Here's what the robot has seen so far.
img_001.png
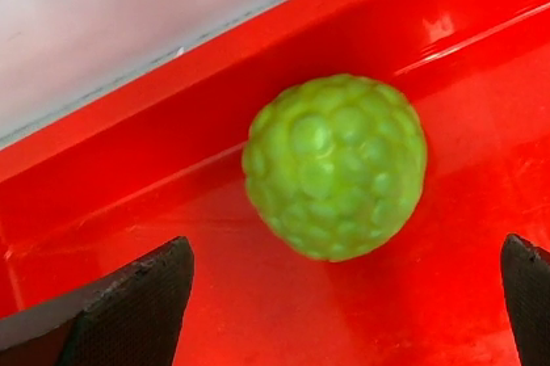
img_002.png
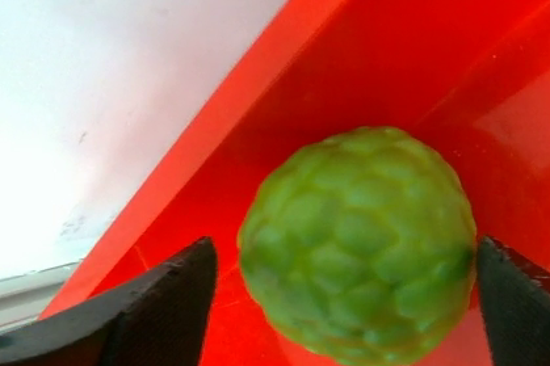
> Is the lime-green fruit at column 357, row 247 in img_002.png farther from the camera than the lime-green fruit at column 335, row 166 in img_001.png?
No.
